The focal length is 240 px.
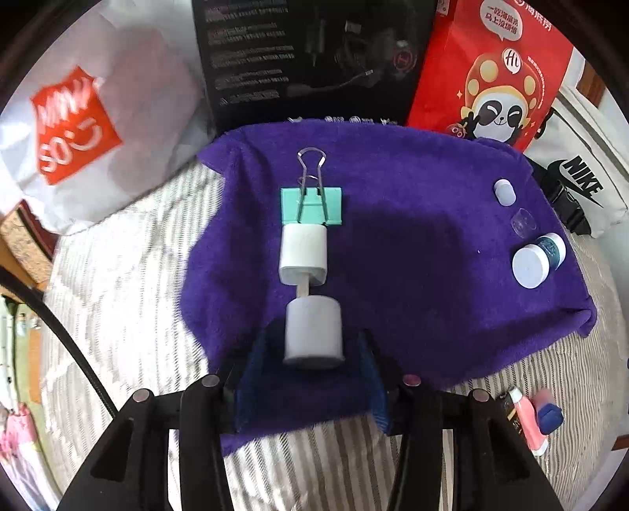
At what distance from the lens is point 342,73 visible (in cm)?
16.3

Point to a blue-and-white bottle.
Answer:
(536,260)

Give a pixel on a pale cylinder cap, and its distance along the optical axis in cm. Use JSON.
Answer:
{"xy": [314, 331], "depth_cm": 11.1}

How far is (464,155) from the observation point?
19.6cm

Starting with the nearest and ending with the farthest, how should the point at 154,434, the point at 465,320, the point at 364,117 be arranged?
the point at 154,434 < the point at 465,320 < the point at 364,117

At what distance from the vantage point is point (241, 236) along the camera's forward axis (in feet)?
0.46

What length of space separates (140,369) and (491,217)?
0.33 metres

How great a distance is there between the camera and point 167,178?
0.20m

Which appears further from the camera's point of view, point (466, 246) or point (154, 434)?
point (466, 246)

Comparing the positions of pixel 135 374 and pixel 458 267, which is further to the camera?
pixel 458 267

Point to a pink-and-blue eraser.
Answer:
(545,412)

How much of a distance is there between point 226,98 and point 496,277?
0.28 m

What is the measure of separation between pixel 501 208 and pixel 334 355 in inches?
9.24

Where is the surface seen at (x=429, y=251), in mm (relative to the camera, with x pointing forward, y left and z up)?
(164, -89, 16)

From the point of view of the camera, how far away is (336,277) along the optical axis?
152 millimetres

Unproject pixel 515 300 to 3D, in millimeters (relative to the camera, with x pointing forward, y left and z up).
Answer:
(148, -172, -23)

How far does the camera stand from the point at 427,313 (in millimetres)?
143

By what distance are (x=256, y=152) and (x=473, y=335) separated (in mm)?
212

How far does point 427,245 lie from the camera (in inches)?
6.54

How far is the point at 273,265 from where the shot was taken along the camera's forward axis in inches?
6.00

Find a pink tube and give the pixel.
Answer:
(528,422)

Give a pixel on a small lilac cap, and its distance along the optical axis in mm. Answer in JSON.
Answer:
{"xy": [504, 192], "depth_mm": 184}

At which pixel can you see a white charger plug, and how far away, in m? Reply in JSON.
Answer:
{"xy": [302, 254], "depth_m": 0.129}
